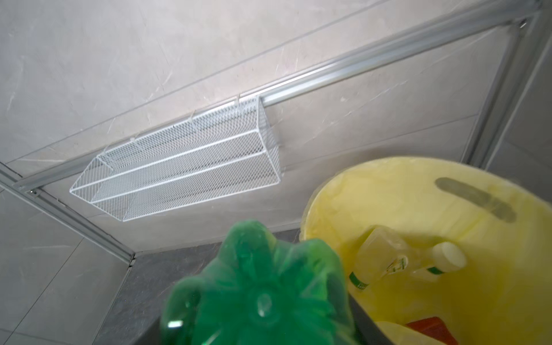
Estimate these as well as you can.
Tell me the distance from the viewpoint to the white cap at pixel (450, 257). Answer: ~31.3 centimeters
Estimate the true distance between the white cap at pixel (450, 257) and the point at (456, 59). Answer: ~32.0 centimeters
What's the range from the camera to the point at (103, 40)? Answer: ~34.4 centimeters
ok so the point at (374, 329) and the point at (168, 54), which one is further away from the camera in this shot Answer: The point at (168, 54)
How much distance separates the camera from the point at (231, 43)? Answer: ~34.0 centimeters
